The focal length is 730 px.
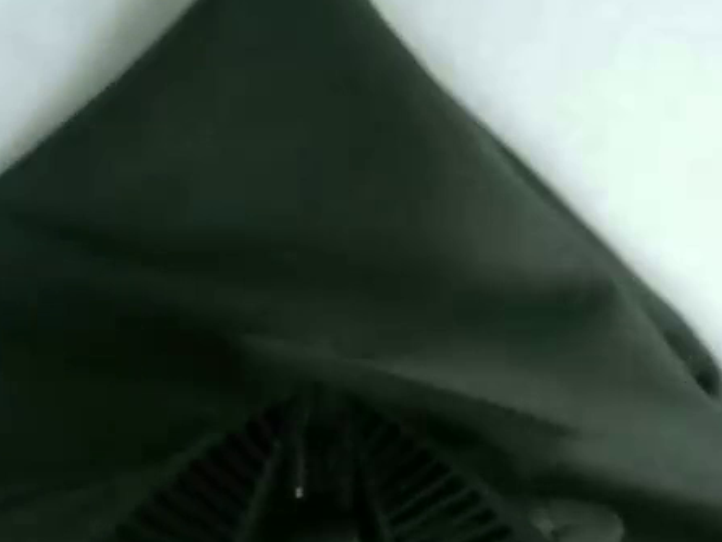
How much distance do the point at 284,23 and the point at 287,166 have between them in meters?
0.028

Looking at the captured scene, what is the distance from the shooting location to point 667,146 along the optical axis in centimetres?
15.9

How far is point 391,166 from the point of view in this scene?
0.150 meters

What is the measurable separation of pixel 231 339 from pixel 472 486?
0.068 metres

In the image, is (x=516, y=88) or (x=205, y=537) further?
(x=516, y=88)

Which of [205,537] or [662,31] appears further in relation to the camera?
[662,31]

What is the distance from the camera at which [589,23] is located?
0.156 metres

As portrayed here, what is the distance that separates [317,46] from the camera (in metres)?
0.148

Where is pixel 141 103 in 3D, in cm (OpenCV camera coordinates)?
(-4.3, -3.3, 14.7)

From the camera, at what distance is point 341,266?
153 millimetres

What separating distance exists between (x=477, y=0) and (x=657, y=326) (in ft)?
0.261

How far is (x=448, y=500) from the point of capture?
99 mm

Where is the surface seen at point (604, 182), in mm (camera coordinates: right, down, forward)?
(52, -19, 159)

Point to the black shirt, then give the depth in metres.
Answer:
(284, 223), 0.152 metres

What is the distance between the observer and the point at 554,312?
154 millimetres

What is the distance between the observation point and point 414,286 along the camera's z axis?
6.04 inches

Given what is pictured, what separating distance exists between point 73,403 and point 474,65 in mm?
110
